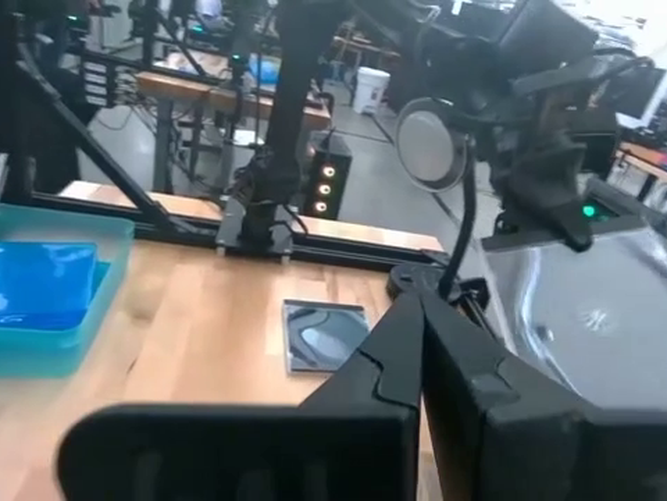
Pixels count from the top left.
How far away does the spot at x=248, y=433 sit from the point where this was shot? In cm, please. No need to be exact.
3
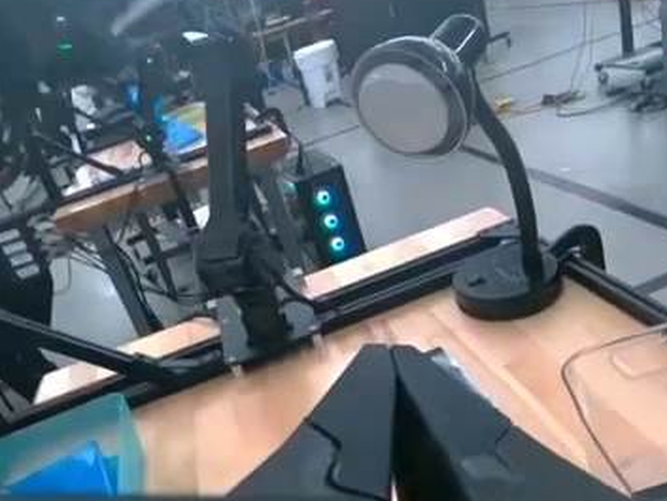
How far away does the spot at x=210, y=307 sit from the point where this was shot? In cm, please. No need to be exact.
94
